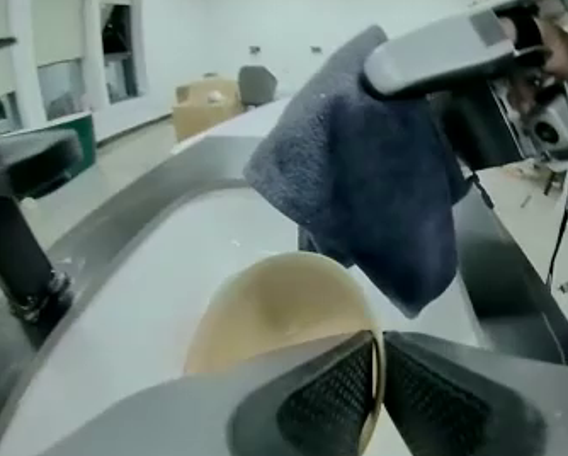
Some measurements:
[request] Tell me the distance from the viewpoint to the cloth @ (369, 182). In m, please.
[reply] 0.13
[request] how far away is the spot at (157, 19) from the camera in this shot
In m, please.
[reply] 3.31
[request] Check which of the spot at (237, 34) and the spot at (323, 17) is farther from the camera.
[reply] spot at (237, 34)
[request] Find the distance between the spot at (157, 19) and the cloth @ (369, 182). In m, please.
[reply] 4.93
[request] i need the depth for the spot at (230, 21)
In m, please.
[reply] 3.99
